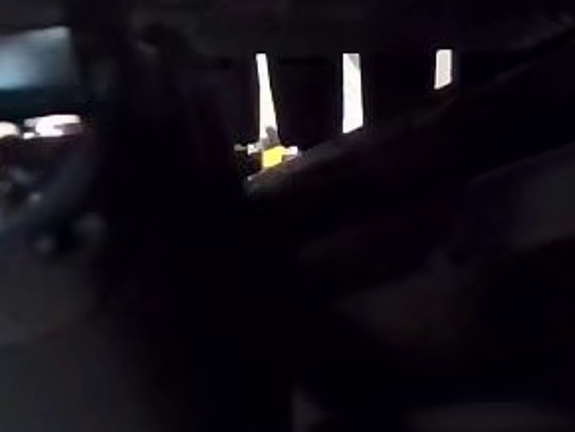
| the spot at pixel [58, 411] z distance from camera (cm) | 6.1 |
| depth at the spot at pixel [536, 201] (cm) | 7.0 |
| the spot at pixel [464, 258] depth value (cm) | 7.5 |
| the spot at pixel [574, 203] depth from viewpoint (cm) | 7.0 |
